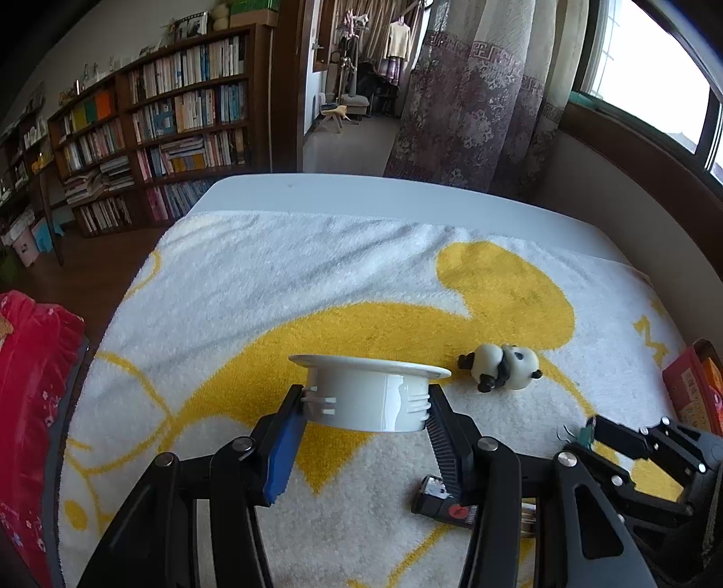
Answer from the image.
### Tell me the distance from the camera to pixel column 272, row 397. Round it.
15 cm

### Estimate the camera's range to pixel column 471, row 517. Round it.
11 cm

### Of pixel column 370, row 554 and pixel column 567, row 135, which is a longer way from the camera?
pixel column 567, row 135

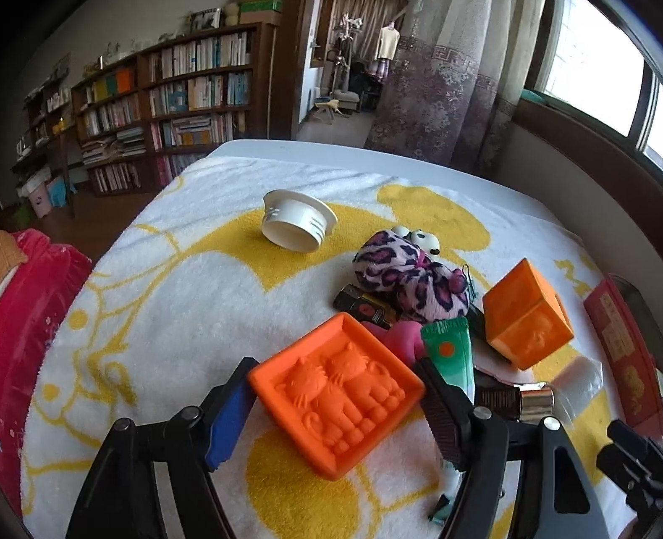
### Tell me the distance from the camera to pixel column 245, row 275. Round it.
19 cm

### Estimate the camera's range to pixel column 432, row 192. Round it.
36 cm

### Of pixel column 295, row 106 and pixel column 366, row 302, which is a longer way from the camera?
pixel column 295, row 106

